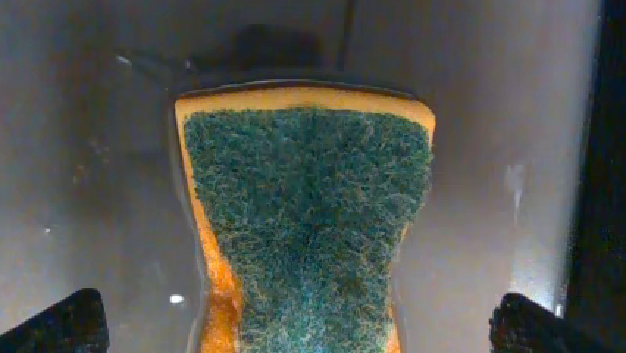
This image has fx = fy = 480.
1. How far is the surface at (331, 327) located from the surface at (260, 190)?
about 3.3 cm
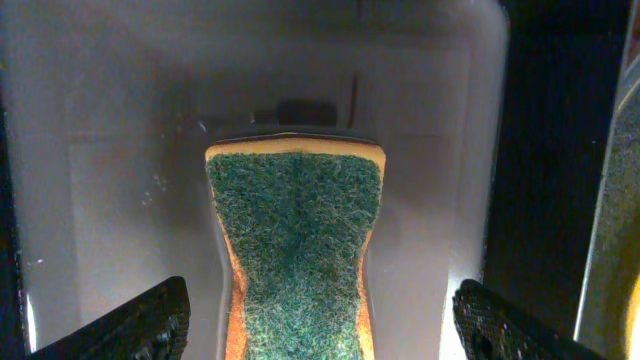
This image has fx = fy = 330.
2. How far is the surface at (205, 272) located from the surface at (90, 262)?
about 4.1 cm
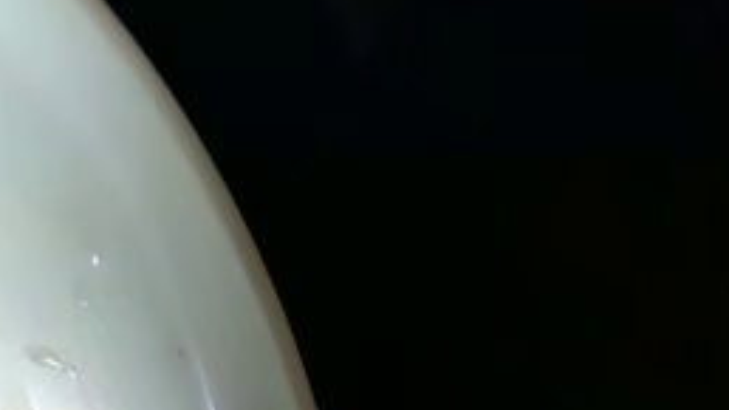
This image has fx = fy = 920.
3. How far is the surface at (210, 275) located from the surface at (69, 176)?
about 1.8 cm
